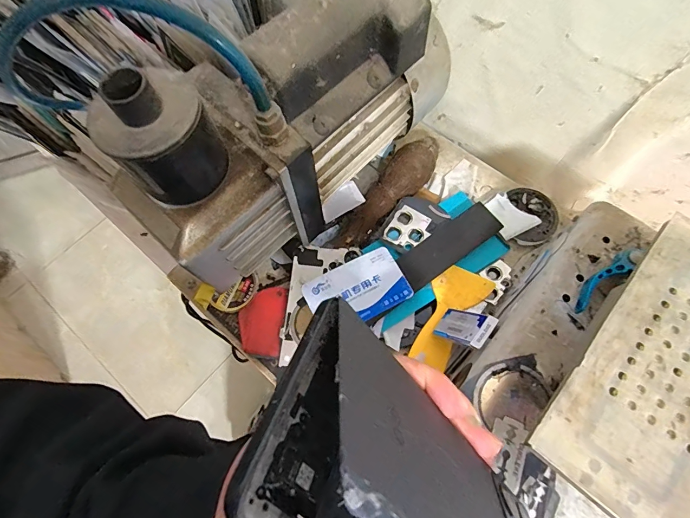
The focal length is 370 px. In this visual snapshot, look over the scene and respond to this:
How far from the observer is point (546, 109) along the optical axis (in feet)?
1.24

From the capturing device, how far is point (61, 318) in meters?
1.43

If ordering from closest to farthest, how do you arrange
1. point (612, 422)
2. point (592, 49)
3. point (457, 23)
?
1. point (612, 422)
2. point (592, 49)
3. point (457, 23)

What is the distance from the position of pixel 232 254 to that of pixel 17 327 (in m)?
1.60

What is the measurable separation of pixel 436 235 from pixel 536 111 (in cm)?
17.9

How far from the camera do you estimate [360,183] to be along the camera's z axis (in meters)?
0.37

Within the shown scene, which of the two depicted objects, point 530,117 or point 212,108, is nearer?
point 212,108

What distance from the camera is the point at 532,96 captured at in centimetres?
37.6

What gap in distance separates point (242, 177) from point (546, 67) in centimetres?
30.4

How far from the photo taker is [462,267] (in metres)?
0.34

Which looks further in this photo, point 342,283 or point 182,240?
point 342,283

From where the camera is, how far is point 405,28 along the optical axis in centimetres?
24.8

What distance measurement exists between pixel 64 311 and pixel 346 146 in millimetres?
1597

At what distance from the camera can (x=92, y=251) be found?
4.896 feet

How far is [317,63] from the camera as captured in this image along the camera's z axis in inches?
9.10

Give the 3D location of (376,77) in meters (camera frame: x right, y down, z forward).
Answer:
(0.022, -0.130, 0.269)

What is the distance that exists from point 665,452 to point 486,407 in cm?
8.7

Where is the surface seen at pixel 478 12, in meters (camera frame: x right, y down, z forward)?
(0.125, -0.231, 0.350)

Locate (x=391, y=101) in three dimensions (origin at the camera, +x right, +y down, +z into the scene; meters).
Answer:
(0.037, -0.124, 0.296)

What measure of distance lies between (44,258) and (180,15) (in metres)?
1.74

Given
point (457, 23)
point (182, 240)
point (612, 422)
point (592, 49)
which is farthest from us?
point (457, 23)

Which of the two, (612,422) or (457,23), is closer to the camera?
(612,422)

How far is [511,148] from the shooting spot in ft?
1.45
